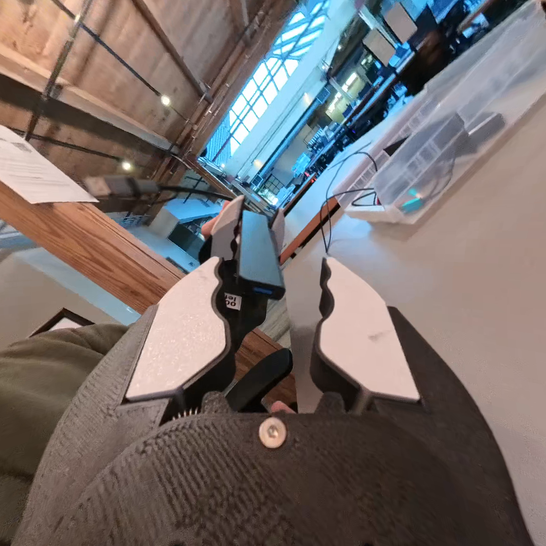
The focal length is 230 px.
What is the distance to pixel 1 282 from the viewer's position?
2773 millimetres

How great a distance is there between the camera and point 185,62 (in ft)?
10.98

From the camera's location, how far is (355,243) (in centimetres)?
49.4

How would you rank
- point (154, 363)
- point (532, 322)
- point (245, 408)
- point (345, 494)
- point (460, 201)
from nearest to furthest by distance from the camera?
point (345, 494) < point (154, 363) < point (532, 322) < point (460, 201) < point (245, 408)

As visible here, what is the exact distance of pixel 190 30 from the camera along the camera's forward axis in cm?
339.5

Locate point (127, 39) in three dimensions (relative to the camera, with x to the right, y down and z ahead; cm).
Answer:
(-175.2, -281.9, 276.4)

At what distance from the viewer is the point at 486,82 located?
30.0 centimetres

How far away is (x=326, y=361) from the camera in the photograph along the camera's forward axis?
70 millimetres

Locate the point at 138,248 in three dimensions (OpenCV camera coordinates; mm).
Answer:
(-542, -97, 921)

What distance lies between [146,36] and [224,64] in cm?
193.6

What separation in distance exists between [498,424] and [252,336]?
36.17 inches

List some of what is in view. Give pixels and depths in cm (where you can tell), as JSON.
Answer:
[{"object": "clear plastic organiser box", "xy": [428, 165]}, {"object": "hub", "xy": [260, 260], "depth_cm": 13.7}, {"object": "white table", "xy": [457, 295], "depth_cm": 21.6}]

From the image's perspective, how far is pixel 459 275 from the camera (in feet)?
0.75

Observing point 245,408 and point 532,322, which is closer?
point 532,322

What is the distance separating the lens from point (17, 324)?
2824 mm

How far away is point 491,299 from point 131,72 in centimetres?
450.8

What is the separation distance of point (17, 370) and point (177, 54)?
14.676 ft
